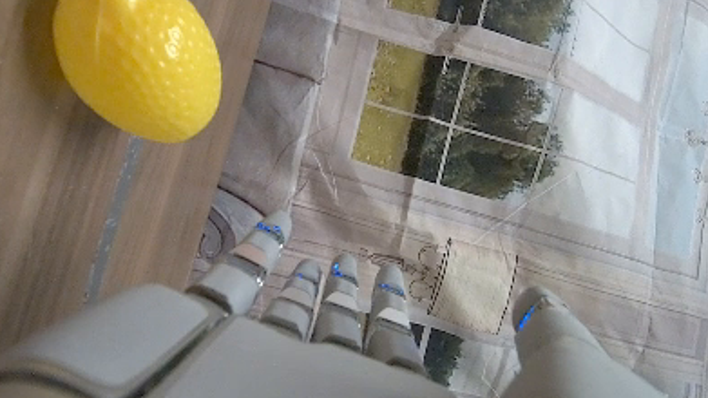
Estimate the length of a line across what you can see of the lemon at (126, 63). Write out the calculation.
True span ≈ 5.3 cm
Edges: (87, 104), (188, 2)
Span in the image = √((188 − 87)² + (104 − 2)²) = 144 px
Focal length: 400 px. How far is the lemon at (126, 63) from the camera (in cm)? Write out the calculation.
Depth = focal length × true span / span in the image = 400 × 5.3 / 144 = 14.7 cm
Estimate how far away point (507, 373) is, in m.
0.592
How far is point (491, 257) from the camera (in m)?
0.558
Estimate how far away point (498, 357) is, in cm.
58.5
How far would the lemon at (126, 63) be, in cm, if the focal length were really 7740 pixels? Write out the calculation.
Depth = focal length × true span / span in the image = 7740 × 5.3 / 144 = 284.9 cm
